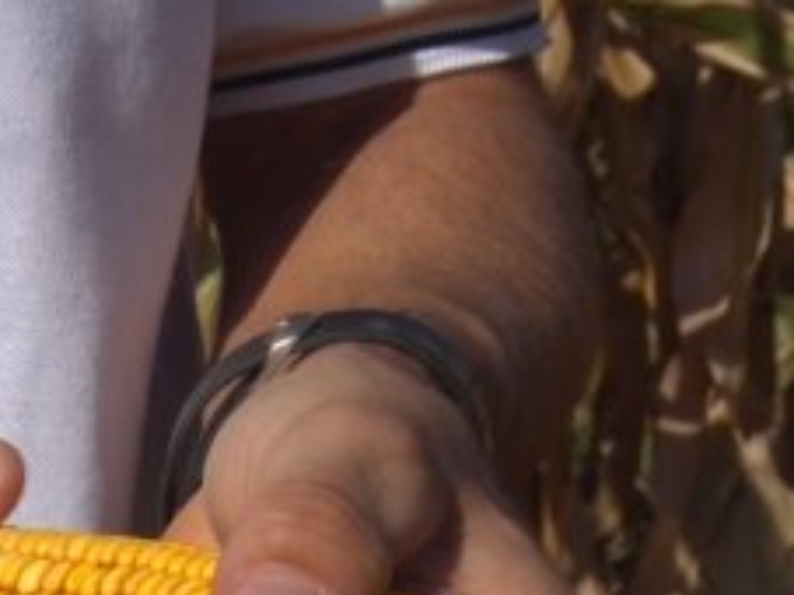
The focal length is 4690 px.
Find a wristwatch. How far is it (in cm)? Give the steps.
Location: (292, 351)
Endpoints: (173, 425), (449, 341)
Size in pixels = √((449 − 173)² + (425 − 341)²) = 288 px
Actual size ≈ 6.0 cm
Depth = focal length × actual size / size in pixels = 4690 × 6.0 / 288 = 97.7 cm
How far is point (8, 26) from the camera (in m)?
0.974
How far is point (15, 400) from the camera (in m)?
0.989
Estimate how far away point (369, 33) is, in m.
1.046
